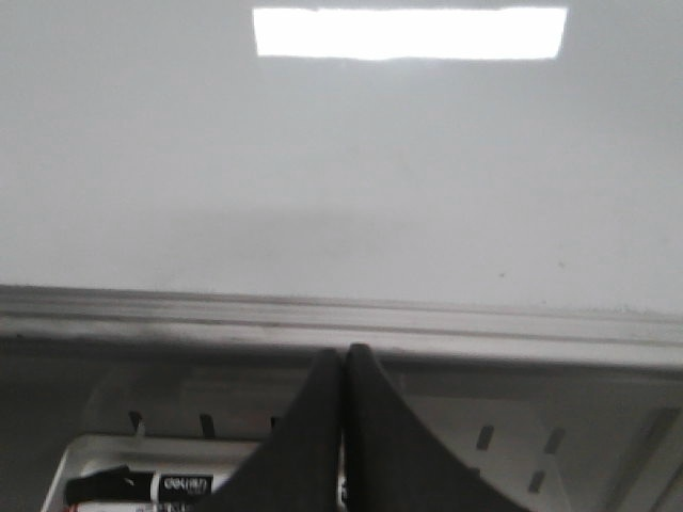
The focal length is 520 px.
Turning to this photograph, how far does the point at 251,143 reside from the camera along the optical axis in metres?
0.210

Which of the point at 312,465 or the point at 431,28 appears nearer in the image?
the point at 312,465

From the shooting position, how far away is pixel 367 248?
0.210 meters

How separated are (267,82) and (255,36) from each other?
0.76 inches

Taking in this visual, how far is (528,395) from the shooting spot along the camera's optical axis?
0.768 feet

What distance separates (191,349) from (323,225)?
0.073m

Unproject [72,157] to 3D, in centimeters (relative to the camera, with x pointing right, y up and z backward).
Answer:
(-10.8, 3.4, -20.7)

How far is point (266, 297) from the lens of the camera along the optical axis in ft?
0.680

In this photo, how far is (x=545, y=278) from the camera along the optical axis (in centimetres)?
21.3

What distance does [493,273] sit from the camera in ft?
0.694

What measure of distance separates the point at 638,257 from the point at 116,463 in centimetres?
29.3

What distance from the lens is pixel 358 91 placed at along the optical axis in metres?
0.213

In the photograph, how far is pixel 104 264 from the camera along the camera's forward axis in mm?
206

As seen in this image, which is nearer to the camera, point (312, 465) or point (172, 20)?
point (312, 465)

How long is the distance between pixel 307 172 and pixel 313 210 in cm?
1.6

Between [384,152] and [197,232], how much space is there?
0.267 feet

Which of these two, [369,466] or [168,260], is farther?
[168,260]

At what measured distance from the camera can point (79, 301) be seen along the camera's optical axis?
20.3 centimetres

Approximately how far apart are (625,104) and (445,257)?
0.098 meters

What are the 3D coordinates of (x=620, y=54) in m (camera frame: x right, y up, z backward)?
(0.113, 0.078, -0.218)

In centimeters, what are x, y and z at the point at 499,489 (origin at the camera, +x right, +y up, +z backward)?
(10.0, -15.9, -34.3)
